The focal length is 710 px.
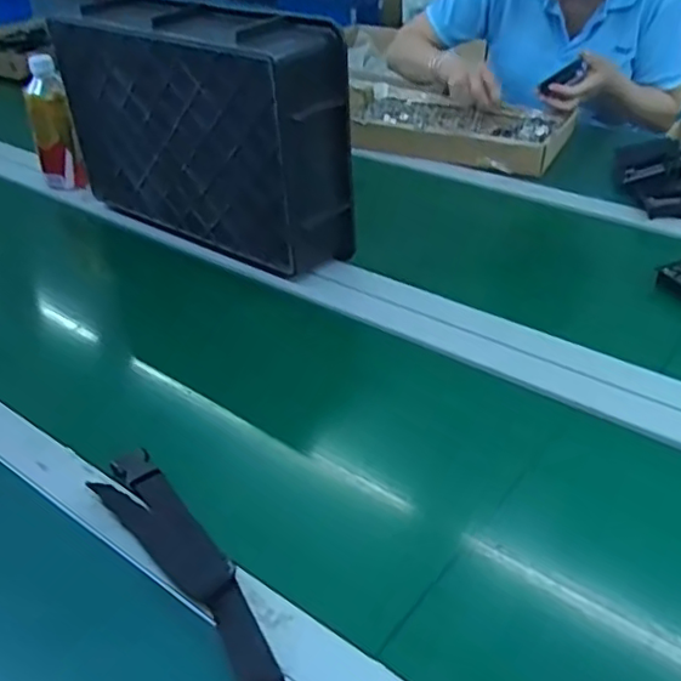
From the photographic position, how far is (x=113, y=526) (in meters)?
0.549

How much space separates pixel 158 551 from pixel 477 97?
3.369ft

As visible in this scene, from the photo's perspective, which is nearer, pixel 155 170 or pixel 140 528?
pixel 140 528

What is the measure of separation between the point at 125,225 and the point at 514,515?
841mm

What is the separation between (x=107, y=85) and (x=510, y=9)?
89.2 centimetres

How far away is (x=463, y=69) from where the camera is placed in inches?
48.68

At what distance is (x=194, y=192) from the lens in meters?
0.881

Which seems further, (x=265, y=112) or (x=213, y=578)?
(x=265, y=112)

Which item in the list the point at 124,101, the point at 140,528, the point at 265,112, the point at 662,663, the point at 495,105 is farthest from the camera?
the point at 495,105

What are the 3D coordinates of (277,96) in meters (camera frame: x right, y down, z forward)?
(-0.063, -0.246, 0.712)

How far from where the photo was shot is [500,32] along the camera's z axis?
1.448 metres

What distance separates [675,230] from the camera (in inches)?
35.12

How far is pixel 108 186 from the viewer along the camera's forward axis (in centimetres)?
101.8

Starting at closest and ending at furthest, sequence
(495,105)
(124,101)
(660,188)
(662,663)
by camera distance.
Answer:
1. (662,663)
2. (124,101)
3. (660,188)
4. (495,105)

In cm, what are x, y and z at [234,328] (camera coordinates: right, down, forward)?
(-25.7, -3.0, 173.2)

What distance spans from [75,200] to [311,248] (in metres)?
0.525

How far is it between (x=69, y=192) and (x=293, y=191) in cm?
55.1

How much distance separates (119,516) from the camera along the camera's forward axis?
55.0 centimetres

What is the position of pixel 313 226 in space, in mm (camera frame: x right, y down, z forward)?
(-30, -130, 804)

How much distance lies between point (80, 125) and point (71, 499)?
64.6 centimetres

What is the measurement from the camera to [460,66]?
1252mm

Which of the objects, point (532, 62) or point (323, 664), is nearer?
point (323, 664)

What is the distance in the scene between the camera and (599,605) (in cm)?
48.0
